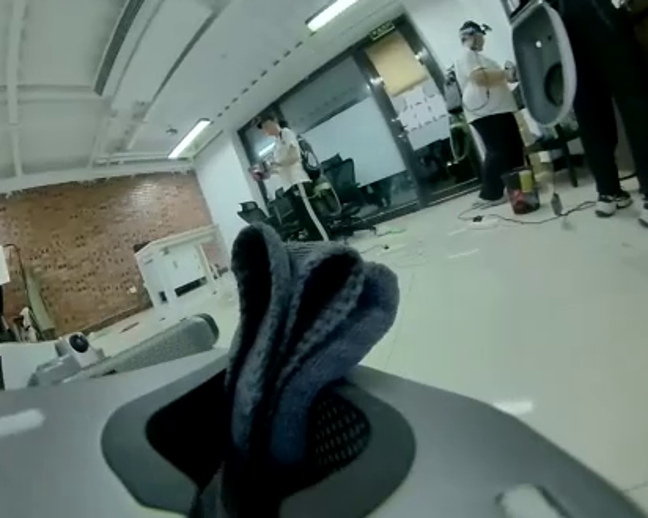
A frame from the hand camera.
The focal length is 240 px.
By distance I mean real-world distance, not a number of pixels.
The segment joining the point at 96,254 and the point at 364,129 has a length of 4.5 m.
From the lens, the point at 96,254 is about 2.6 m away.
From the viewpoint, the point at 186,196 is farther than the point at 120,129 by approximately 1.8 m.
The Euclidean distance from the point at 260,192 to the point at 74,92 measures 3.3 m.
